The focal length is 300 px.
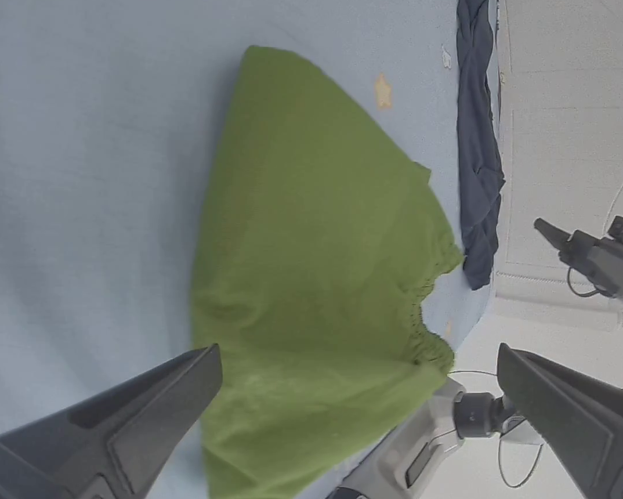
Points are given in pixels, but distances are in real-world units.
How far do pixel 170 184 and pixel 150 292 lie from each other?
0.053 m

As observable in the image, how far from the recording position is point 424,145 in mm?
355

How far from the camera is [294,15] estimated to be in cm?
17.1

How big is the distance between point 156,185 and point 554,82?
3.512 feet

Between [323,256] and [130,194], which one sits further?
[323,256]

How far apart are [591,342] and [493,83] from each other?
0.843 metres

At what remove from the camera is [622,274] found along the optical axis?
24.2cm

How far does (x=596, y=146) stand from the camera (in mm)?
590

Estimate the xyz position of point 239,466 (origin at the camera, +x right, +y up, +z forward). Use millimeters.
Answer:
(-40, -112, 140)

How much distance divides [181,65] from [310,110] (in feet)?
0.232

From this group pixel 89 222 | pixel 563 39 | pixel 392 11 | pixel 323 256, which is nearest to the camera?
pixel 89 222

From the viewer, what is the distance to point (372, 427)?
171mm

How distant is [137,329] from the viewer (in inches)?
5.43

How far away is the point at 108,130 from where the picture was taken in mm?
113

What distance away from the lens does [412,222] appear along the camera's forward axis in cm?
24.0

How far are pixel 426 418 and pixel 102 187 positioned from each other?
20.79 inches

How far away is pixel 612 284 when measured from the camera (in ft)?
0.825

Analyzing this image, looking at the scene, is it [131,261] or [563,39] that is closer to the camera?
[131,261]

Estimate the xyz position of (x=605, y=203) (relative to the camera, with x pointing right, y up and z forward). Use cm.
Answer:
(82.7, 10.1, 59.5)

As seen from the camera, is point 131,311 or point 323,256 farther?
point 323,256

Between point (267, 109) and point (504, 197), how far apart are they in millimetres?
920

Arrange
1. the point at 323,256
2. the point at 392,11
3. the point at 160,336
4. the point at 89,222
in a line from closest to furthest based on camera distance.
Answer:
1. the point at 89,222
2. the point at 160,336
3. the point at 323,256
4. the point at 392,11

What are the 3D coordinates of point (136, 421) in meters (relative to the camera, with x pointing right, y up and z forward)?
(-0.039, -0.038, 0.058)
